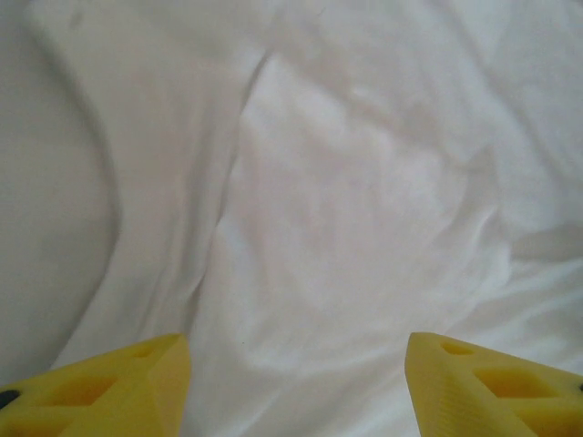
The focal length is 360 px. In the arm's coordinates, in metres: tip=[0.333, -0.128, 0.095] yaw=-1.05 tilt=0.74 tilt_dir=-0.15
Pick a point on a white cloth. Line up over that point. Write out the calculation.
White cloth: at (364, 201)
Spot straight below the gripper: (213, 313)
Error right in the picture: about 0.086 m
Error up in the picture: about 0.055 m
Picture right, in the arm's axes = (cos(yaw), sin(yaw)) = (cos(-1.05), sin(-1.05)) = (0.498, -0.867)
Picture up, in the arm's axes = (-sin(yaw), cos(yaw)) = (0.867, 0.498)
Move = error right * picture right + error up * picture up = 0.086 * (0.498, -0.867) + 0.055 * (0.867, 0.498) = (0.091, -0.047) m
Target = tip + move = (0.333, -0.128) + (0.091, -0.047) = (0.424, -0.175) m
Distance to move = sqrt(0.091^2 + (-0.047)^2) = 0.102 m
Lined up already (within 0.02 m)? 0.102 >= 0.02, so no
